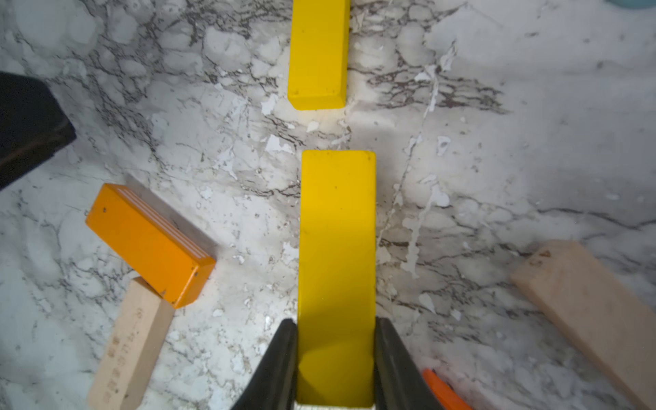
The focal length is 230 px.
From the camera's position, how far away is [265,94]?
139 millimetres

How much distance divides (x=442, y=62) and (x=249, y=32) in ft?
0.382

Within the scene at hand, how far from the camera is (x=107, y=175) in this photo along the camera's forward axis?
0.162m

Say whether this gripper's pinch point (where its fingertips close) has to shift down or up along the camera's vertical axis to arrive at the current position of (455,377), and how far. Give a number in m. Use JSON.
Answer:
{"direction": "down", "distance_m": 0.026}

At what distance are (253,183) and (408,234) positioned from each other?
9.1 cm

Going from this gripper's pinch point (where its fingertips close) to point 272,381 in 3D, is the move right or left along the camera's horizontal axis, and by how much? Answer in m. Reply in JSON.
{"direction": "left", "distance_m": 0.017}

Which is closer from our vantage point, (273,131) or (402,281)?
(402,281)

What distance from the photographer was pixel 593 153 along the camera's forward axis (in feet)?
0.336

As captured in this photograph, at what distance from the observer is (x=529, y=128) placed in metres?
0.108

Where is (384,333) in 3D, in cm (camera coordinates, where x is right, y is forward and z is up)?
(2.0, 8.3, -4.4)

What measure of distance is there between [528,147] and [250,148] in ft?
0.477

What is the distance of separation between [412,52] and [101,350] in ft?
0.851

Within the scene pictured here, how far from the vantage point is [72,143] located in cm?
17.2

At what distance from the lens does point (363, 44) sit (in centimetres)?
12.9

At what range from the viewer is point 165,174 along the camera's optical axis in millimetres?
151

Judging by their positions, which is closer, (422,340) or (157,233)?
(422,340)

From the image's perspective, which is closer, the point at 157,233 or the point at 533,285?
the point at 533,285

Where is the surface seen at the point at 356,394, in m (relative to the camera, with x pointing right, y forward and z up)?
(0.009, 0.077, -0.060)

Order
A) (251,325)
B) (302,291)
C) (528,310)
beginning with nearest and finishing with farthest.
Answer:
(302,291), (528,310), (251,325)

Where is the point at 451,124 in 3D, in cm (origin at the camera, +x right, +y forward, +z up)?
(6.2, 11.6, 3.7)

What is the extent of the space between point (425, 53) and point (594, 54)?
0.073 metres

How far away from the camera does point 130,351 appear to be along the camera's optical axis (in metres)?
0.131

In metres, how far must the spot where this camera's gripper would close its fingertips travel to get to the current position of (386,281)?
0.039

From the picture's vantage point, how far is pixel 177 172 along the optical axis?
0.149 metres

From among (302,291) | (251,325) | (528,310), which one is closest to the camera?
(302,291)

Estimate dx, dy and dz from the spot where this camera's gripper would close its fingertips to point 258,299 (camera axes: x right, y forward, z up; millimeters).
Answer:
(-41, 36, -1)

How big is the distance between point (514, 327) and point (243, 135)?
0.168 metres
